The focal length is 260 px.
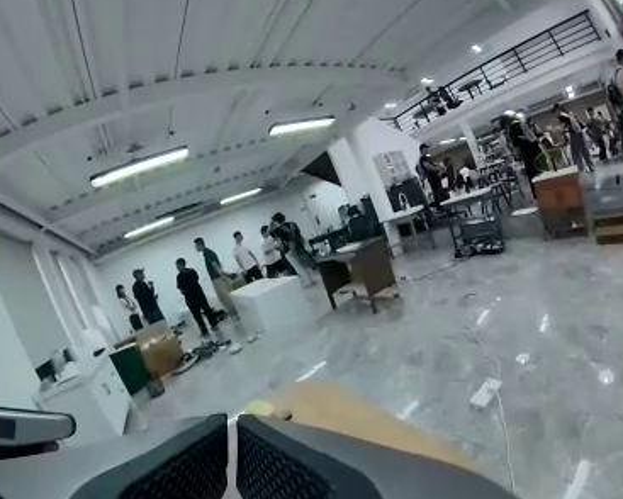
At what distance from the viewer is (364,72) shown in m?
3.319

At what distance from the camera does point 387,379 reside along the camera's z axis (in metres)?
1.655

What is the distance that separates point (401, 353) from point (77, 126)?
121.14 inches

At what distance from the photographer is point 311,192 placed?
20.180 feet

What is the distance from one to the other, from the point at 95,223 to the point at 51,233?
3.550 feet

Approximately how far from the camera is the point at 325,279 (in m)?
3.350

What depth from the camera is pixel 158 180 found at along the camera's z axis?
11.065 ft

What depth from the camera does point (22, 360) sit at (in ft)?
3.335

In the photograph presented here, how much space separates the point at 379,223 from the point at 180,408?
4.533 m

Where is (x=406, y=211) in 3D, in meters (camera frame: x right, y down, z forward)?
(1.702, -0.693, 4.753)

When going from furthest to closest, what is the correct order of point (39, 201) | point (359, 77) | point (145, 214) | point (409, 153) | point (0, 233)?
point (409, 153) > point (145, 214) > point (359, 77) > point (39, 201) > point (0, 233)

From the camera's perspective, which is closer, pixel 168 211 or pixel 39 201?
pixel 39 201

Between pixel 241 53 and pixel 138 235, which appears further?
pixel 138 235

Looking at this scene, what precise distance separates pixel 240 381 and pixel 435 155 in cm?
609.0

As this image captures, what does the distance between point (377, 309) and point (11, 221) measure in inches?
168.82

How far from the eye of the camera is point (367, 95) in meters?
4.302

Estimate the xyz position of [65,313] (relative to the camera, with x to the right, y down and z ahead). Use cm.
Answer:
(-330.0, 77.6, 236.5)

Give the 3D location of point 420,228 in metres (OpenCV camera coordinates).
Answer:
(2.054, -0.424, 4.997)

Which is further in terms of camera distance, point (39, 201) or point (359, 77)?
point (359, 77)

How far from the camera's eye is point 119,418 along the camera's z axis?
4.801ft

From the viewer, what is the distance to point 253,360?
2574 mm

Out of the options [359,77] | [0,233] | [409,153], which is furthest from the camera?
[409,153]

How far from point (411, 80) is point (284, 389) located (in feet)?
15.181
